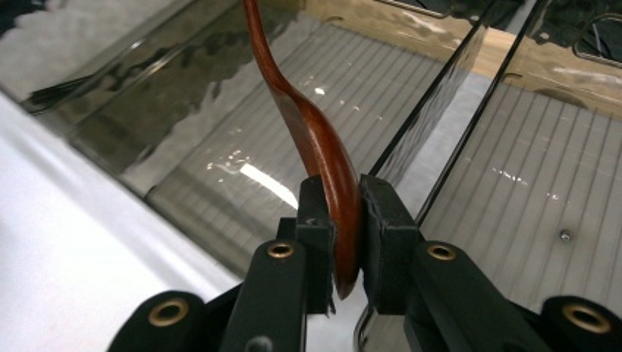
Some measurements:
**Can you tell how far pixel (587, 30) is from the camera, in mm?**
216 mm

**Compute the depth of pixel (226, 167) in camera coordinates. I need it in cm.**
24.2 cm

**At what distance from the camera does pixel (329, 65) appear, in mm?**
291 mm

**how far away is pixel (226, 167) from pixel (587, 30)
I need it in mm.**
270 mm

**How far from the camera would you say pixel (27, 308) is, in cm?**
20.2 cm

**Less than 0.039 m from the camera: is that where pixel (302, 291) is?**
Nope

